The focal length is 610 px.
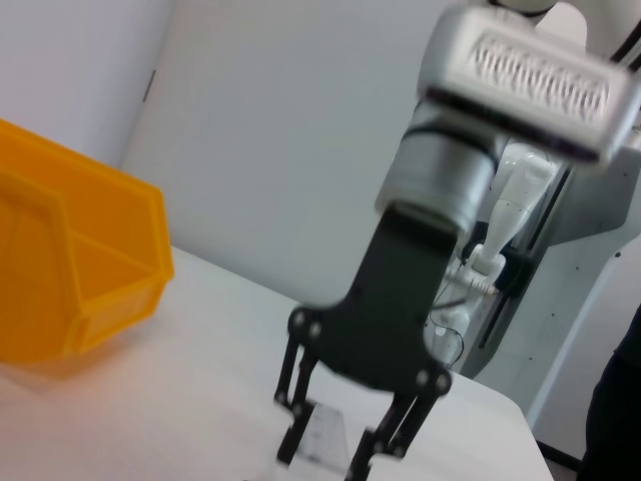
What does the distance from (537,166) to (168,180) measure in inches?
51.47

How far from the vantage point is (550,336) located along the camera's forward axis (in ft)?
6.37

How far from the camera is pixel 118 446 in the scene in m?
0.36

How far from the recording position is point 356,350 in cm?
32.9

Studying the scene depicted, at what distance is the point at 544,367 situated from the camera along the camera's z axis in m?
1.96

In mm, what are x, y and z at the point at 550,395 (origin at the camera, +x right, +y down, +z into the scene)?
(973, 630, 2540)

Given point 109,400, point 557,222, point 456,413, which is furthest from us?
point 557,222

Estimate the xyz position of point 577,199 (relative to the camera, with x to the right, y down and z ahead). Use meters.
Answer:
(0.819, -0.134, 1.917)

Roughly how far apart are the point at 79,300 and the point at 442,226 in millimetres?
220

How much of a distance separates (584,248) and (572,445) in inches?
42.71

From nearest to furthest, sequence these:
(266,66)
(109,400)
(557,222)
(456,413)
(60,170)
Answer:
(109,400), (60,170), (456,413), (266,66), (557,222)

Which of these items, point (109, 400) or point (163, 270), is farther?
point (163, 270)

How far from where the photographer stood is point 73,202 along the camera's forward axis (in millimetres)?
497

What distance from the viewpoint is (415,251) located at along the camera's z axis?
348mm

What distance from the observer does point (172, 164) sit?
33.34 inches

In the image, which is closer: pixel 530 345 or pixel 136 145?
pixel 136 145

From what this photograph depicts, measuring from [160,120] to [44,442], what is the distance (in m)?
0.58

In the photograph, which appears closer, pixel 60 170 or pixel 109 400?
pixel 109 400

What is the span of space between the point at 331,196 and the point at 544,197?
137.3 centimetres

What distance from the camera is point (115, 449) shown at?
14.13 inches

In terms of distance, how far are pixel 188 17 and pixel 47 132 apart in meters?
0.27

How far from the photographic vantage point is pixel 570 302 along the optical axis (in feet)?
6.27

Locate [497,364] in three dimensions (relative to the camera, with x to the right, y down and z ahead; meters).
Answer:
(0.602, 0.400, 2.021)
